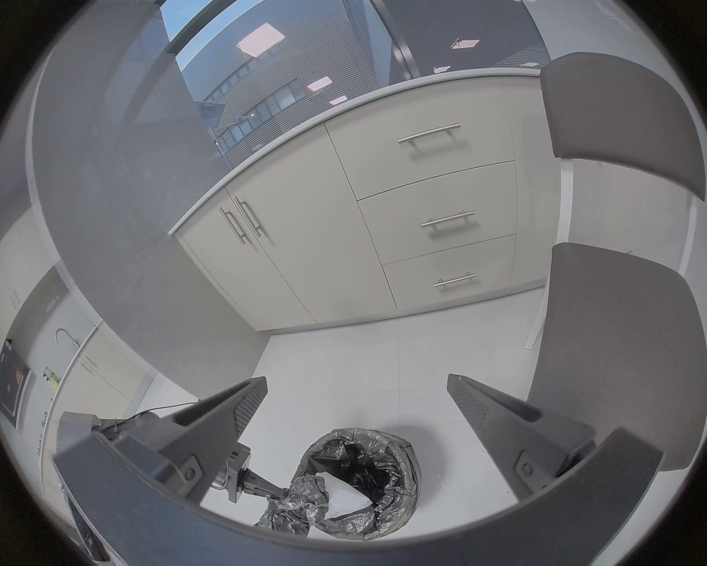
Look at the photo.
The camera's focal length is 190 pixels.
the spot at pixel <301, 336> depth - 100.8 cm
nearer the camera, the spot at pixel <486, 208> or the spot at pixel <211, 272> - the spot at pixel <486, 208>
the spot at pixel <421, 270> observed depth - 60.9 cm
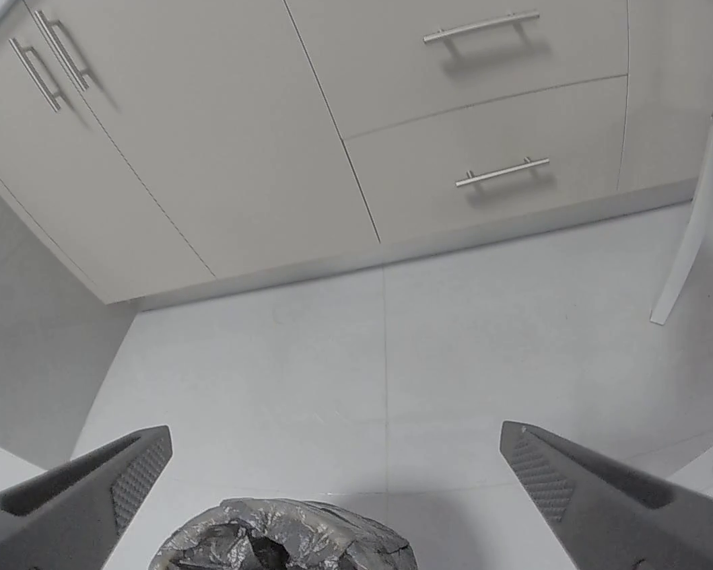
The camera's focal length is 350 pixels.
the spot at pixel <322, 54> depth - 40.0 cm
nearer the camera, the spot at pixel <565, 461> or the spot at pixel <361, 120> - the spot at pixel <565, 461>
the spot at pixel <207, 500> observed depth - 52.5 cm
